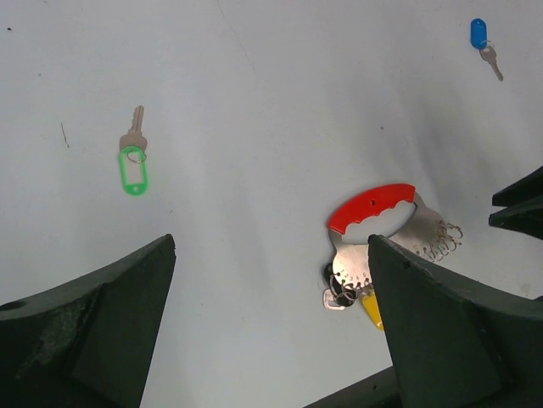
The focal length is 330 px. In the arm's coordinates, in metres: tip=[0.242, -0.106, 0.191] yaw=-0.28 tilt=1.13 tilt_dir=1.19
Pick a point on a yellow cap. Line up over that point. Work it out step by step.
Yellow cap: at (368, 301)
Spot straight below the gripper: (234, 268)
Offset right in the picture ≈ 0.139 m
Offset up in the picture ≈ -0.033 m
Picture right, in the arm's axes = (cos(yaw), sin(yaw)) = (cos(-0.28), sin(-0.28)) = (0.961, -0.276)
Picture up, in the arm's axes = (-sin(yaw), cos(yaw)) = (0.276, 0.961)
Move = offset right × picture right + offset up × picture up = 0.139 × (0.961, -0.276) + (-0.033) × (0.276, 0.961) = (0.124, -0.070) m
Target = tip + move = (0.242, -0.106) + (0.124, -0.070) = (0.366, -0.176) m
Distance to move = √(0.124² + (-0.070)²) = 0.142 m
Lined up to begin with (within 0.02 m)? 0.142 ≥ 0.02, so no
